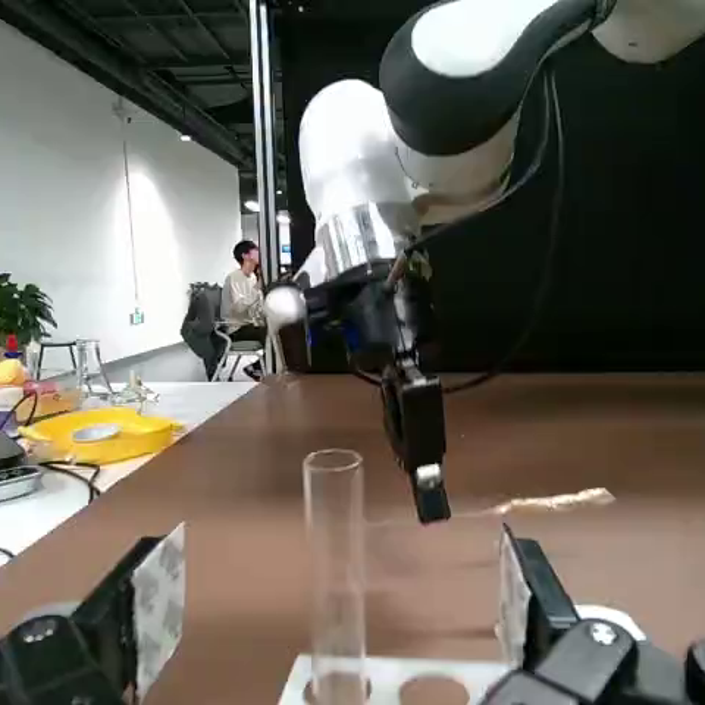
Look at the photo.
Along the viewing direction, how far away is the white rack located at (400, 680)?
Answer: 0.198 m.
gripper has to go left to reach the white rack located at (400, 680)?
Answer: No.
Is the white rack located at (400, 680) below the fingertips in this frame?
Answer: Yes.
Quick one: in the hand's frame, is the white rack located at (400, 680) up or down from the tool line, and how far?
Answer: Down by 0.066 m.
